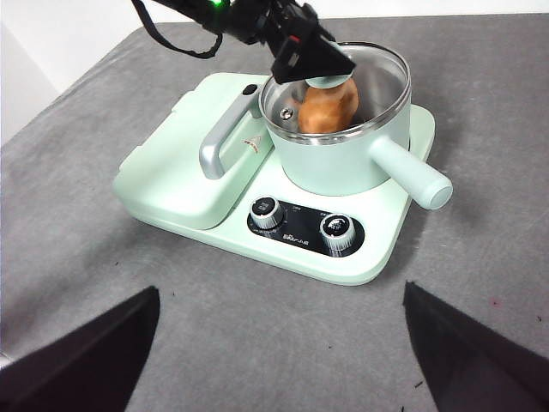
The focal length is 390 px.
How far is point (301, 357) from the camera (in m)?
0.38
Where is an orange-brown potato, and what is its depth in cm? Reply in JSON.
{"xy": [328, 109], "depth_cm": 40.8}
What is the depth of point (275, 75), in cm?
36.5
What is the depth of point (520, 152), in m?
0.47
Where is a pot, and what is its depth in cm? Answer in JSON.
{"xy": [346, 162], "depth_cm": 38.5}
